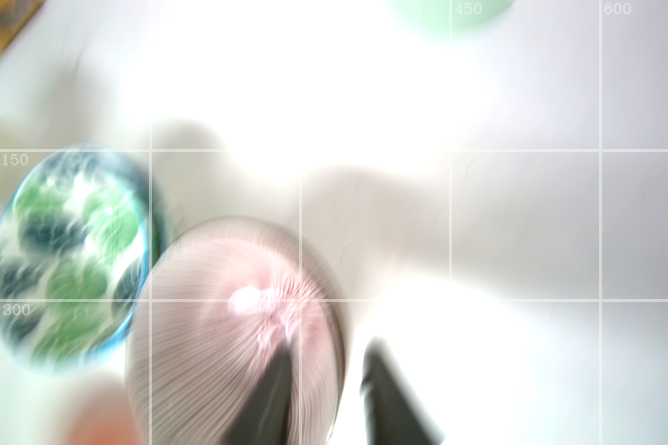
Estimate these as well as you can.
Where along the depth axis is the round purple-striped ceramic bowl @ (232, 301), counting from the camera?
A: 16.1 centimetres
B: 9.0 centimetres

A

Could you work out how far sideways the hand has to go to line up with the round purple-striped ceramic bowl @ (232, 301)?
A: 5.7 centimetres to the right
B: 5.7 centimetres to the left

B

